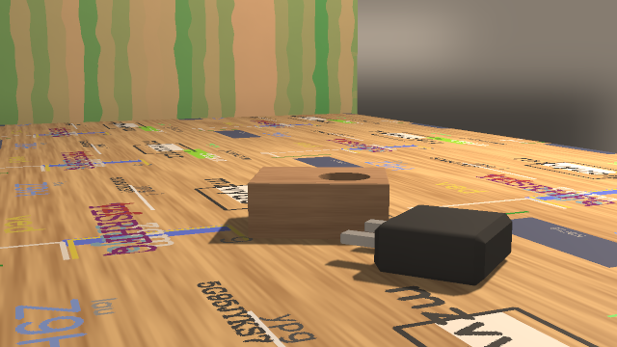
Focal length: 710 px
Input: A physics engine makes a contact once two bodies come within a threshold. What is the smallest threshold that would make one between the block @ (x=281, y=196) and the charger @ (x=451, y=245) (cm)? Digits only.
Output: 0.9
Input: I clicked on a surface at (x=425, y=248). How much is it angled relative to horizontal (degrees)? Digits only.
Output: 90
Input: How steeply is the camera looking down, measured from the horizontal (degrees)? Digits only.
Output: 9
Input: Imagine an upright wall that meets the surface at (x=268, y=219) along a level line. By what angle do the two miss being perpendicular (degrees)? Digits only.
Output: 90
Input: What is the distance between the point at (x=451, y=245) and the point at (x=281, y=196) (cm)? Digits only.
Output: 8.9
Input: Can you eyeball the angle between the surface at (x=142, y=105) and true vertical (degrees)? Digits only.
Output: 0
